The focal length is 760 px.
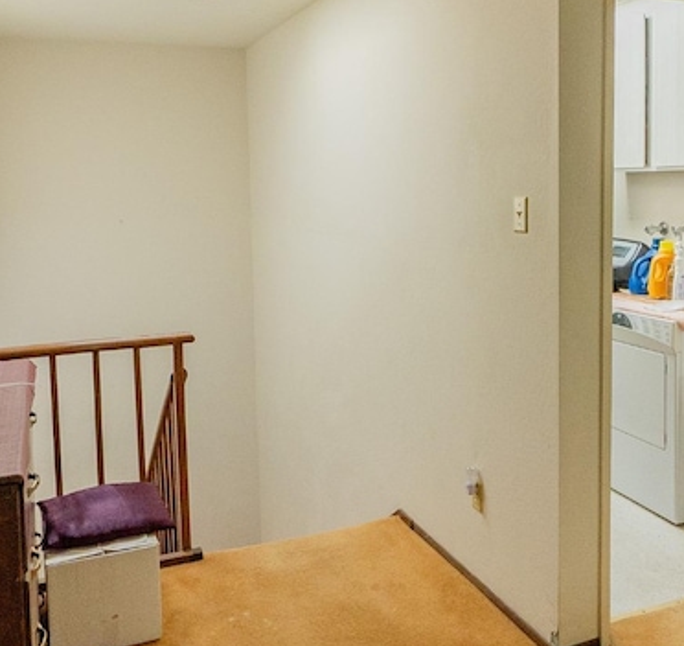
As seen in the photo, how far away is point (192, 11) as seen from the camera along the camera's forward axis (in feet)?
12.5

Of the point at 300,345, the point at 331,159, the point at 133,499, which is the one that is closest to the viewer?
the point at 133,499

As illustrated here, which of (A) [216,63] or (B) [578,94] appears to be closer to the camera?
(B) [578,94]

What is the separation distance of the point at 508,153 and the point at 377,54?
1.04 m

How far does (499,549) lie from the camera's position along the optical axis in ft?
8.29

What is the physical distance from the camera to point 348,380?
12.1ft

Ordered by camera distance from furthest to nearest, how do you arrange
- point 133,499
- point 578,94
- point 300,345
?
point 300,345
point 133,499
point 578,94

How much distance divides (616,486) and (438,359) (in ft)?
4.91

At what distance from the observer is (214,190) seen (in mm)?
4957

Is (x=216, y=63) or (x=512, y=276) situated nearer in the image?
(x=512, y=276)

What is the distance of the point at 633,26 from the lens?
3.80m

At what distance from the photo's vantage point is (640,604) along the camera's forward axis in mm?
2727

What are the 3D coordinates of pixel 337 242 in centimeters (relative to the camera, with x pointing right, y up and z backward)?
(-2, 40, -367)

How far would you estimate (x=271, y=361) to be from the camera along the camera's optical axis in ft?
16.0

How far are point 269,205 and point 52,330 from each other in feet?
5.05

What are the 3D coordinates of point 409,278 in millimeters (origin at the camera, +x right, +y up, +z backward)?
(263, 177, -2978)

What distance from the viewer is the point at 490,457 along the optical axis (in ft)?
8.31

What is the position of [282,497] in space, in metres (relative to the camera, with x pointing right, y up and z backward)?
(-0.37, -1.07, -4.86)

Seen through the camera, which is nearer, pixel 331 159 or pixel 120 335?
pixel 331 159

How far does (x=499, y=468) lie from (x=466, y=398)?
270mm

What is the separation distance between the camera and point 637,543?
10.7 ft

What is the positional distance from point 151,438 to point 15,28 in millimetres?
2606

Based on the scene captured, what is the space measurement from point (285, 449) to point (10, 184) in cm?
230
